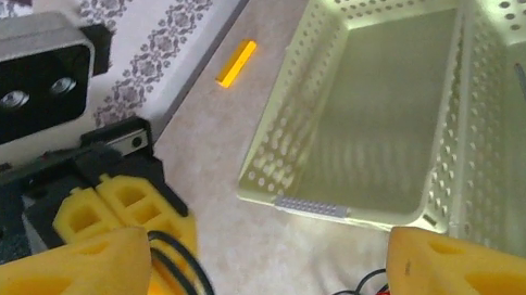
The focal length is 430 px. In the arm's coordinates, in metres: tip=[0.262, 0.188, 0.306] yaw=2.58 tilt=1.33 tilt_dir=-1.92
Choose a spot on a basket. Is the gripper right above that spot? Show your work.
Basket: at (349, 148)
Going straight down, the gripper lands: below the image
Gap right in the image ~ -0.114 m
Gap up in the image ~ 0.254 m
Image right, in the arm's axes = (cos(yaw), sin(yaw)) = (cos(2.58), sin(2.58)) = (-0.846, 0.533)
Image up, in the arm's axes = (-sin(yaw), cos(yaw)) = (-0.533, -0.846)
Move = gap right * image right + gap up * image up = -0.114 * (-0.846, 0.533) + 0.254 * (-0.533, -0.846) = (-0.039, -0.276) m
New position = tip + move = (0.262, 0.188) + (-0.039, -0.276) = (0.223, -0.088) m
Distance to move = sqrt((-0.039)**2 + (-0.276)**2) = 0.279 m
Lined up (within 0.02 m)? 0.279 >= 0.02, so no
